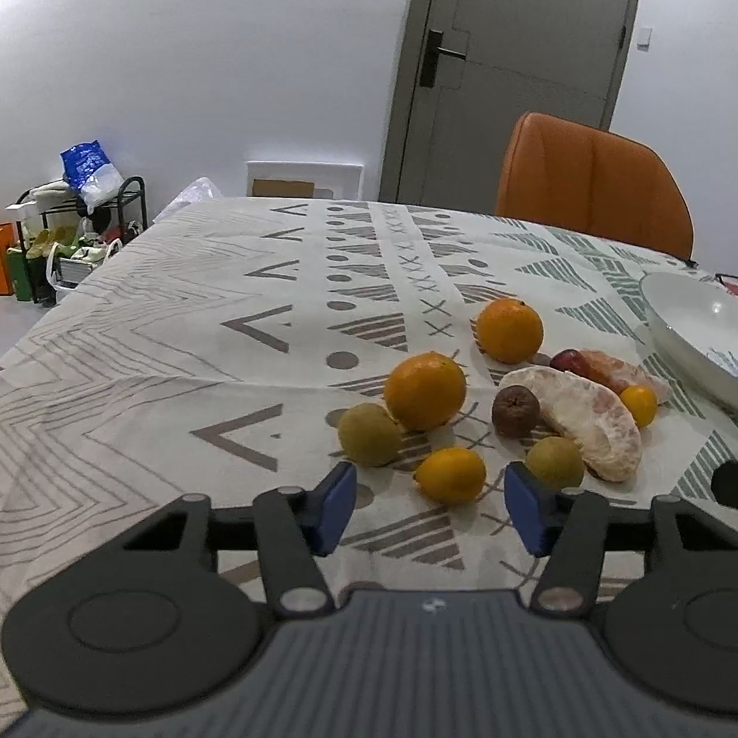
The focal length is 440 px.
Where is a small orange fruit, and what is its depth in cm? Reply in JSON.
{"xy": [449, 474], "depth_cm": 17.3}
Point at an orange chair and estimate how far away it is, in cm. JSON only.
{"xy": [589, 180], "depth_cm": 79.0}
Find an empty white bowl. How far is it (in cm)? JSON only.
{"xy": [731, 351], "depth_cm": 34.9}
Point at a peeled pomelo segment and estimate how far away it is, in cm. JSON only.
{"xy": [585, 421], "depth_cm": 22.0}
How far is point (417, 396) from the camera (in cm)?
19.6
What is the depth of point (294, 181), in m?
1.51
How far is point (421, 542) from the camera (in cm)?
16.1
